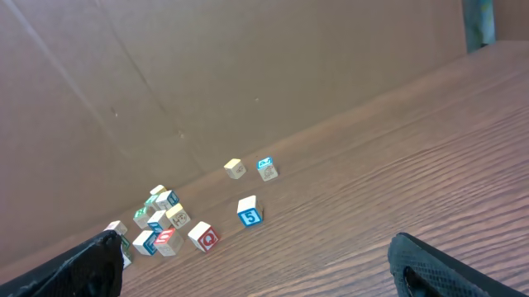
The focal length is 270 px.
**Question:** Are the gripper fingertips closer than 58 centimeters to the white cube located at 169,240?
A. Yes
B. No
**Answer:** A.

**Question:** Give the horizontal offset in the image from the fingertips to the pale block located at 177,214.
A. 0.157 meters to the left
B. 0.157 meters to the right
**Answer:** A.

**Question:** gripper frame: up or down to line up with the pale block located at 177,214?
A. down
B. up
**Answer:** A.

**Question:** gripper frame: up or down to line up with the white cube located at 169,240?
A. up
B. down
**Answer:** B.

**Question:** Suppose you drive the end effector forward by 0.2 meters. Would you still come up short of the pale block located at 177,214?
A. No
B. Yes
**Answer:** B.

